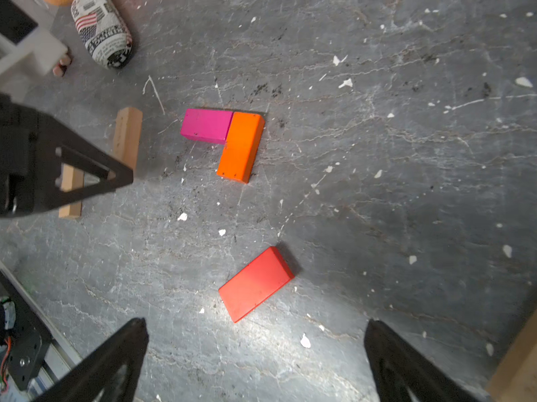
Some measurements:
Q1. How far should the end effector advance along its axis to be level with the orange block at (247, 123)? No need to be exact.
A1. About 16 cm, forward only.

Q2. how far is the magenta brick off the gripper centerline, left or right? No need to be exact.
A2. From here, 6 cm left.

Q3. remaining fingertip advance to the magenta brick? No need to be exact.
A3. 17 cm or so.

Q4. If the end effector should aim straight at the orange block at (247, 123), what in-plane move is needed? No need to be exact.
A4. I'd say 1 cm left and 5 cm up.

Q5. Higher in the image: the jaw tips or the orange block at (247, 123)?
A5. The orange block at (247, 123) is higher in the image.

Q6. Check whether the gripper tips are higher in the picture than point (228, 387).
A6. Yes.

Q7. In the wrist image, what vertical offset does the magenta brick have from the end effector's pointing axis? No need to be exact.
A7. Should be 5 cm up.

